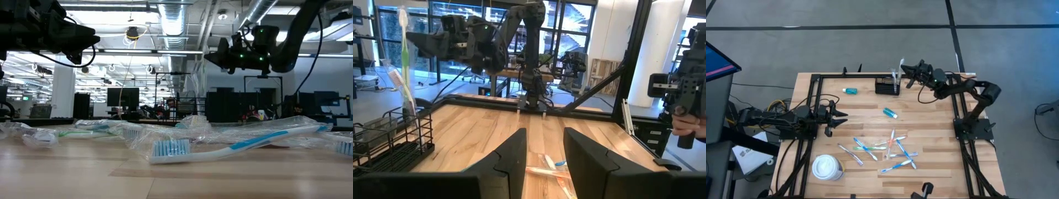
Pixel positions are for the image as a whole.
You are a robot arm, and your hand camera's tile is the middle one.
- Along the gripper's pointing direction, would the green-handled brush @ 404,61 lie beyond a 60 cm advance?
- no
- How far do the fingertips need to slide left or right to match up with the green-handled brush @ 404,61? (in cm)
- I need to move sideways to line up with the green-handled brush @ 404,61, and the move is 26.2 cm left.
